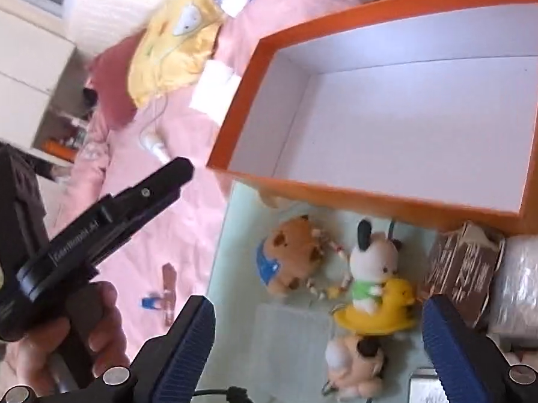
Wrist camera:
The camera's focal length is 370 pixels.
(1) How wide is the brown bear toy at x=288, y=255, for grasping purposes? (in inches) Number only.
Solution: 2.1
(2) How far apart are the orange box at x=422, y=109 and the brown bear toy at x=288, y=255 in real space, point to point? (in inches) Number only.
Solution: 5.4
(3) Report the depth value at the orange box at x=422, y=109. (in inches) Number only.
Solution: 9.6
